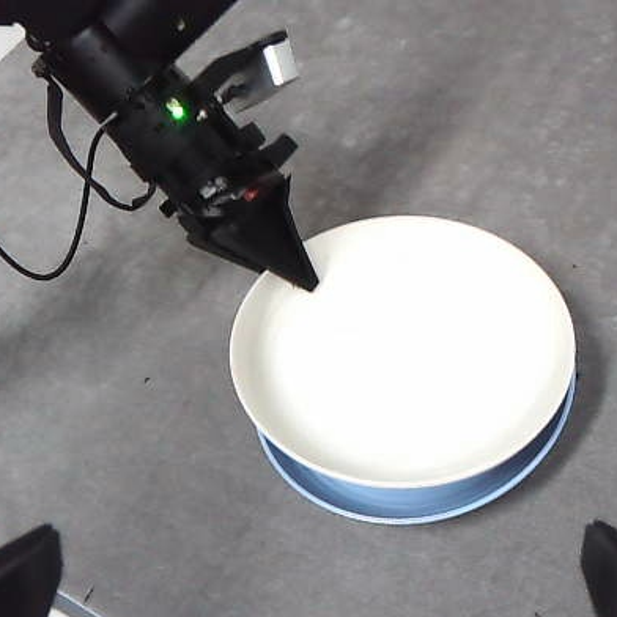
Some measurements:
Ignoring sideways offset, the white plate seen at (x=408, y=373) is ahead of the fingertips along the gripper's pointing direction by 30.9 centimetres.
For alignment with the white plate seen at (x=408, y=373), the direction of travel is right.
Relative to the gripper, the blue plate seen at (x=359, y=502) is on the right.
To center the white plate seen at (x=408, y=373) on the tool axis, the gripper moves 5.4 centimetres to the right and 8.7 centimetres down.
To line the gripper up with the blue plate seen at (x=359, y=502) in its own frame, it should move 2.2 centimetres to the right and 14.5 centimetres down.
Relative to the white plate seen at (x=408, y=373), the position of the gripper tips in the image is lower.
